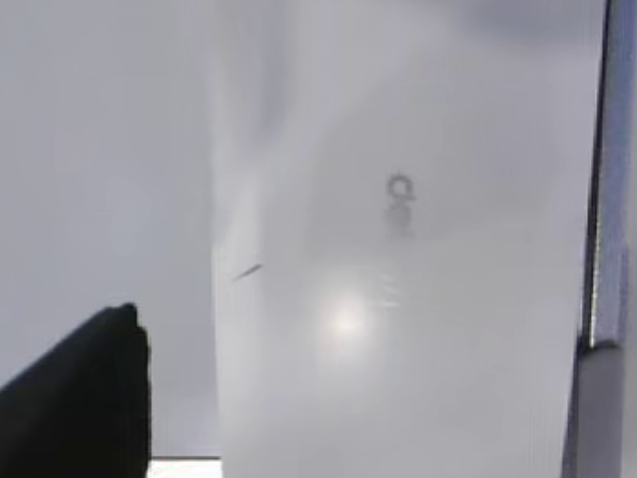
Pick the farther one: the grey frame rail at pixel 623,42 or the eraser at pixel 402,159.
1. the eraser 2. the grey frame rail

2

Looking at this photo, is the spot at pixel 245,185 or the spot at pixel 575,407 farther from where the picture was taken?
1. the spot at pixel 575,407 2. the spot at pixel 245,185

1

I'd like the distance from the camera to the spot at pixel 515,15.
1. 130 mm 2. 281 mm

1

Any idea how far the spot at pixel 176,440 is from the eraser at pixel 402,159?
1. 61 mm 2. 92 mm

2

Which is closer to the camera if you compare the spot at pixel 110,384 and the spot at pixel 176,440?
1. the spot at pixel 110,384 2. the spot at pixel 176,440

1

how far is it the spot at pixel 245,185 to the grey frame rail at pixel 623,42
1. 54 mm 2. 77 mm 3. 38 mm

2

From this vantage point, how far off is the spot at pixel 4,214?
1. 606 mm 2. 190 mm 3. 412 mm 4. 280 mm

2

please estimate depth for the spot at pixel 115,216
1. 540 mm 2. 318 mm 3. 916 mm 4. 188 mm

4

